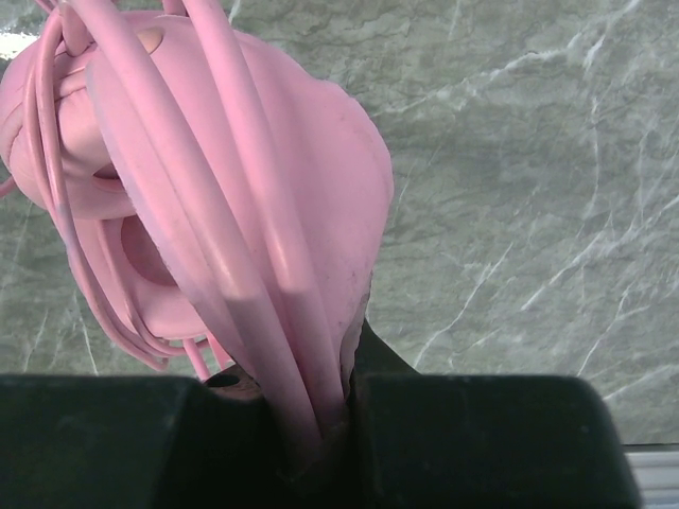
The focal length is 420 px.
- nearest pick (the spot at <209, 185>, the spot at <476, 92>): The spot at <209, 185>
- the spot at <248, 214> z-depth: 7 centimetres
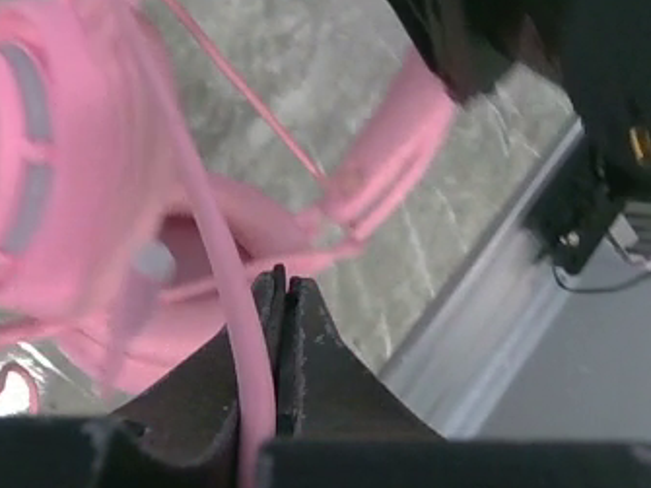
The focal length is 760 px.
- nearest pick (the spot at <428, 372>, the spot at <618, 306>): The spot at <428, 372>
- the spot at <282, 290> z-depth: 13 centimetres
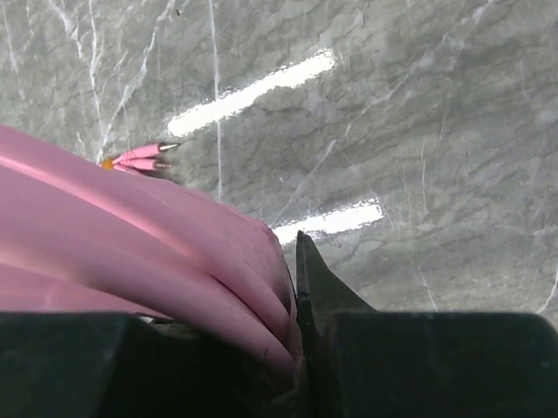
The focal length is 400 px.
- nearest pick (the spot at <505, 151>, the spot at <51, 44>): The spot at <505, 151>
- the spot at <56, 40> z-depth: 31 centimetres
